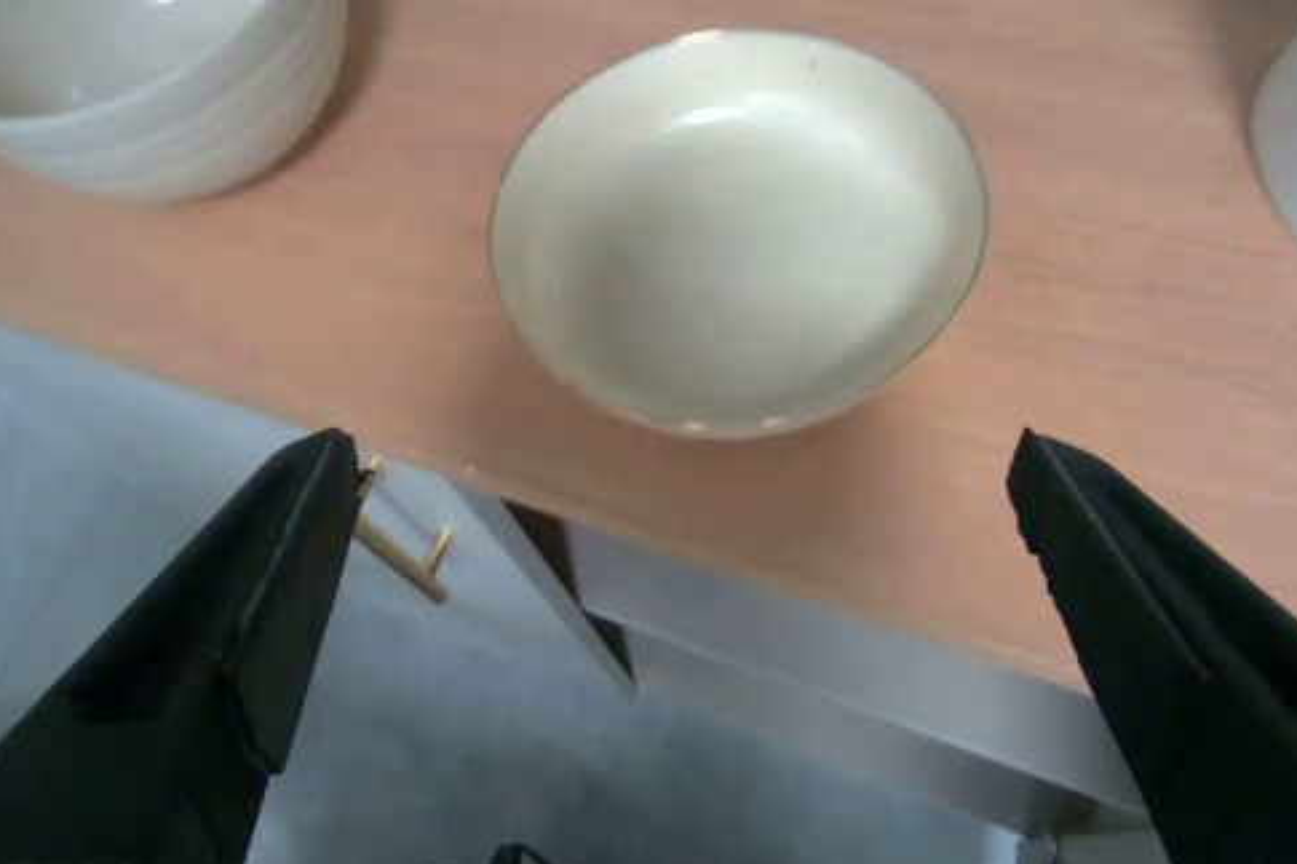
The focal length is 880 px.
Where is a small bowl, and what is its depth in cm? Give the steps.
Pixel: (739, 215)
Endpoints: (493, 235), (985, 235)
Apparent size = 985 − 493 = 492 px
True size ≈ 15.1 cm
Depth = focal length × true size / apparent size = 880 × 15.1 / 492 = 27.0 cm
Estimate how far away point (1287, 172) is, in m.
0.255
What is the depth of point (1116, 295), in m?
0.260
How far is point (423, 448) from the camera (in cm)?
28.8
